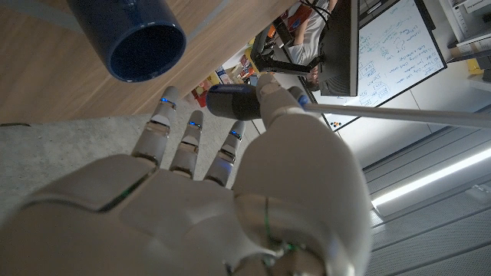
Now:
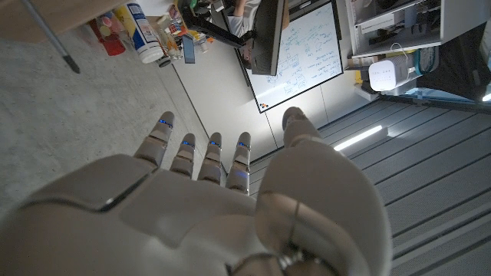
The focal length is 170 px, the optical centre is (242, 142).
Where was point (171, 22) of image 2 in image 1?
[242, 69]
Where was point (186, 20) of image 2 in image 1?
[258, 65]
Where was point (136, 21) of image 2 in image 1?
[220, 76]
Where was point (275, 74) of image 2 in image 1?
[355, 95]
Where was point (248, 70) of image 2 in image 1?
[314, 92]
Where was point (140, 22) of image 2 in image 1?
[222, 77]
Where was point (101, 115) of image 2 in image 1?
[200, 155]
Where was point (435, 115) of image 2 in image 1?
out of view
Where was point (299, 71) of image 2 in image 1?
[377, 79]
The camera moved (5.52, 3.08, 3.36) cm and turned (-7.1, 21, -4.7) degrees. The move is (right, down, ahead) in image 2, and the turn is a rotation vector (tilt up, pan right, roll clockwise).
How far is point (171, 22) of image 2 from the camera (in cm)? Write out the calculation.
Same point in image 1: (242, 69)
Lens distortion: small, but non-square pixels can throw off triangulation
Depth by eye ≈ 104.1 cm
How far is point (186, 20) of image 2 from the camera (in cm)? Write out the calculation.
Same point in image 1: (258, 65)
Lens distortion: small, but non-square pixels can throw off triangulation
Depth by eye ≈ 69.7 cm
